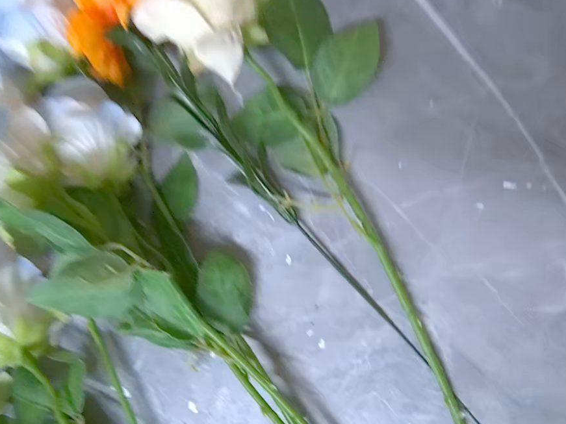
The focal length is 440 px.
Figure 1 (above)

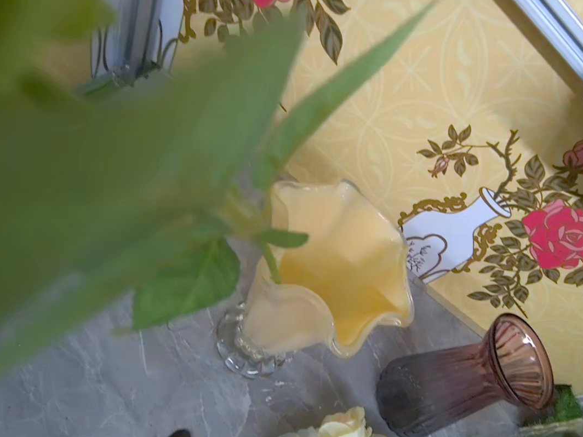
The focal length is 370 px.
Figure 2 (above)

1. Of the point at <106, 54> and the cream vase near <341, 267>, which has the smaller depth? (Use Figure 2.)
cream vase near <341, 267>
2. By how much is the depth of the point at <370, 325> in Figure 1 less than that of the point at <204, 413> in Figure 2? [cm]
14.8
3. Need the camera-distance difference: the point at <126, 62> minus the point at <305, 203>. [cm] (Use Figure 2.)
30.0
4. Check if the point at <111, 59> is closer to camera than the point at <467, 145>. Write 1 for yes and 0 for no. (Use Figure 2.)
0
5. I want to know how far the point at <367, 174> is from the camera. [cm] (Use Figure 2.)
58.9
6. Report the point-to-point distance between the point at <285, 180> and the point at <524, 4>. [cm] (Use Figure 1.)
15.4
